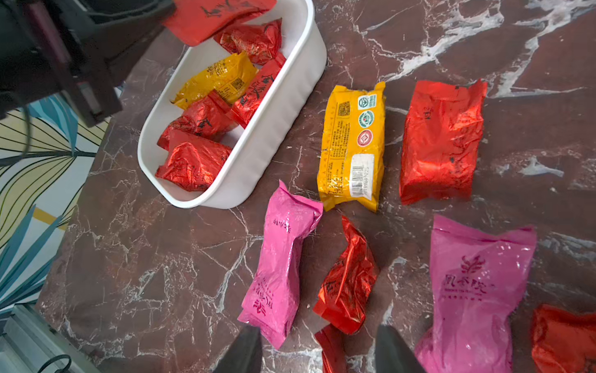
whether the surface at (x=288, y=194) is farther from the viewer than the surface at (x=218, y=163)
Format: JSON
Answer: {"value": false}
In this picture, how far from the camera is the surface at (x=370, y=189) (m)? Format: JSON
Answer: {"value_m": 0.234}
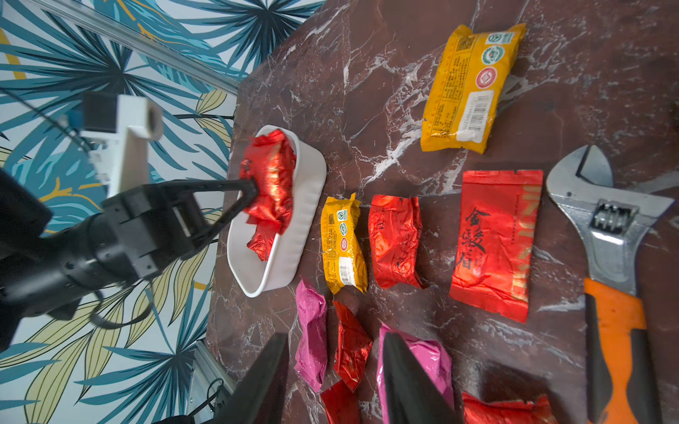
whether the surface at (x=394, y=314) is farther from the viewer than the surface at (x=390, y=82)
Format: JSON
Answer: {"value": false}
In this picture, how far from the camera is the surface at (x=499, y=355) (m)? Format: JSON
Answer: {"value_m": 0.191}
